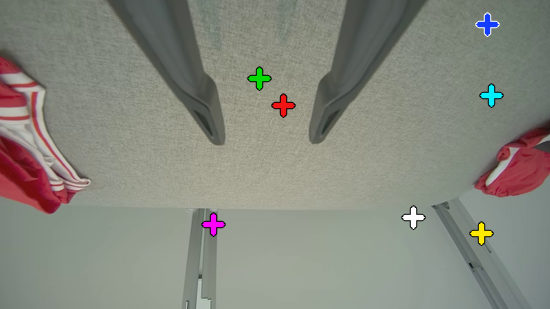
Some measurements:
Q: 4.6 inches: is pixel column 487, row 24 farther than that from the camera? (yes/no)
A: Yes.
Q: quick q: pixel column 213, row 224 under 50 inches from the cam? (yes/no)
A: Yes.
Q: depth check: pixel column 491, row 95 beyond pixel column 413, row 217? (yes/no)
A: No.
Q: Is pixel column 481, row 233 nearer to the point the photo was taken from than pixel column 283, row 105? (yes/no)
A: No.
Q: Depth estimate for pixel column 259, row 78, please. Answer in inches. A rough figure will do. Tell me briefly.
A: 7 inches, roughly.
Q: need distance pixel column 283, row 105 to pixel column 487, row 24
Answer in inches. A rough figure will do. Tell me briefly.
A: Straight line: 7 inches.
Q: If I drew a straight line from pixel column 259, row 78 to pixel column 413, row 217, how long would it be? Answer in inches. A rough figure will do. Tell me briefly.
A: 38 inches or so.
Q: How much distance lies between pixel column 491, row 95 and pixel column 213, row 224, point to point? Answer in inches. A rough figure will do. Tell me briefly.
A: approx 25 inches
